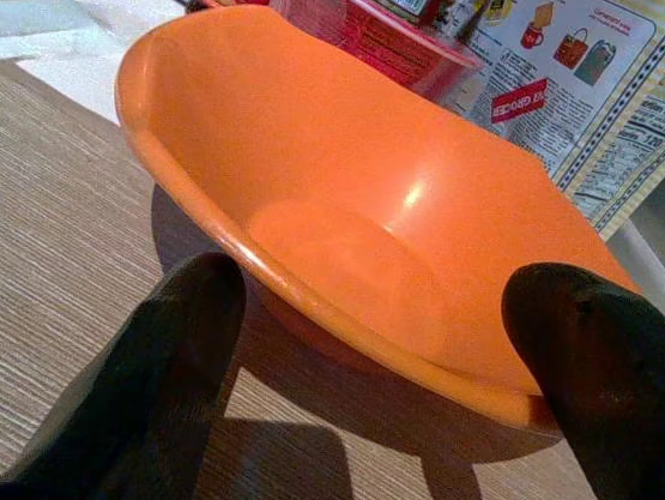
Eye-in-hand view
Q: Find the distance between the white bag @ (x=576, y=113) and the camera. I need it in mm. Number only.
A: 254
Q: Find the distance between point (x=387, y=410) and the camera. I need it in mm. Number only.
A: 145
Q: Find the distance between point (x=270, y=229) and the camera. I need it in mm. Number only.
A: 171
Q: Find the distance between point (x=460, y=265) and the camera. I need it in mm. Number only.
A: 192
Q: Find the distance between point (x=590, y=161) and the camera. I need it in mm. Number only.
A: 262
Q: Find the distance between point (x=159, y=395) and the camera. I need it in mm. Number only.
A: 62
